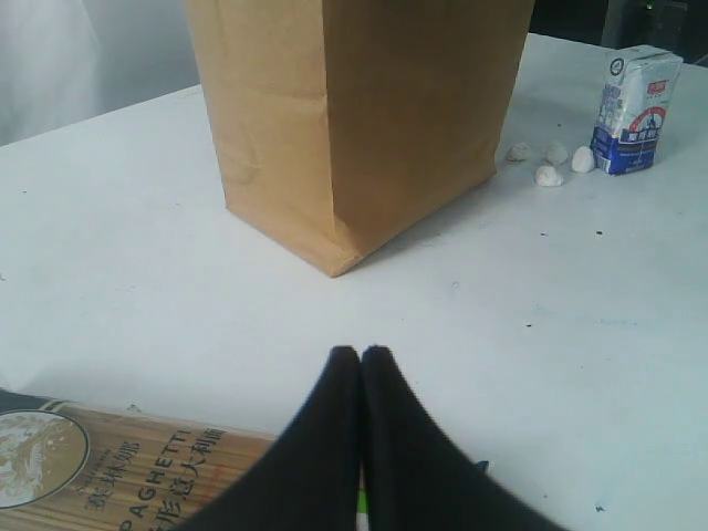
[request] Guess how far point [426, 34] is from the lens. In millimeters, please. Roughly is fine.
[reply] The camera sees point [426, 34] at a depth of 349 millimetres.
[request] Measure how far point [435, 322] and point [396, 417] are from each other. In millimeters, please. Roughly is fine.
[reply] The estimated distance from point [396, 417] to point [435, 322] is 279 millimetres.
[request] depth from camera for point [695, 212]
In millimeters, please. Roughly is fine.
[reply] Point [695, 212] is at a depth of 445 millimetres.
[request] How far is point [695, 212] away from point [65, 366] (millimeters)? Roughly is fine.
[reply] Measured point to point, point [695, 212] and point [65, 366] are 480 millimetres apart.
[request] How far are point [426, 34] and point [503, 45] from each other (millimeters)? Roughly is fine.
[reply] The segment joining point [426, 34] and point [503, 45] has a length of 89 millimetres.
